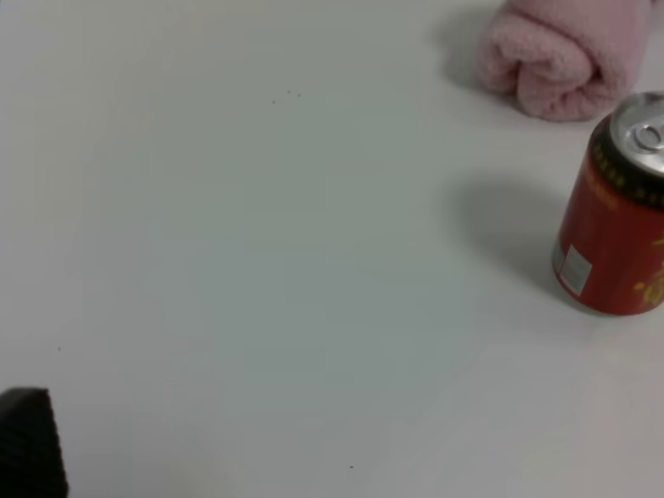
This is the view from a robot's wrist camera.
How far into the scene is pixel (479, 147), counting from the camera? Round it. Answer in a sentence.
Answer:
Its depth is about 0.50 metres.
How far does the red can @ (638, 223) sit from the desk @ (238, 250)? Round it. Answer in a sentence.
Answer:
That's roughly 0.22 metres.
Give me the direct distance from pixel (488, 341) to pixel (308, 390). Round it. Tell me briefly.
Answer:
Looks like 0.10 metres.
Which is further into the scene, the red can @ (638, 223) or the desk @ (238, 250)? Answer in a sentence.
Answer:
That would be the desk.
